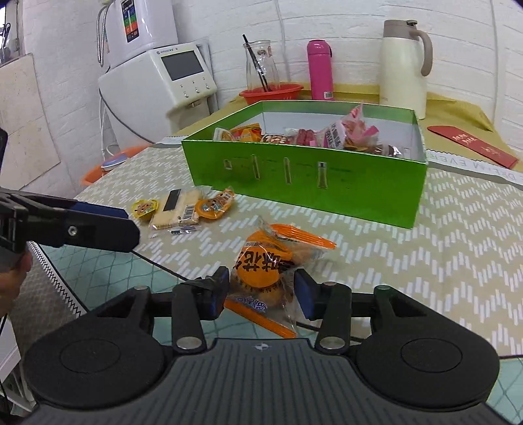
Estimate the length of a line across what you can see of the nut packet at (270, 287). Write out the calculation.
Real size ≈ 7.4 cm
Endpoints: (255, 322), (297, 227)
Apparent size = √((297 - 255)² + (322 - 227)²) = 104 px
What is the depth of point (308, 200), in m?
0.246
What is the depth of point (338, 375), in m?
0.042
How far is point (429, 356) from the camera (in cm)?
4.1
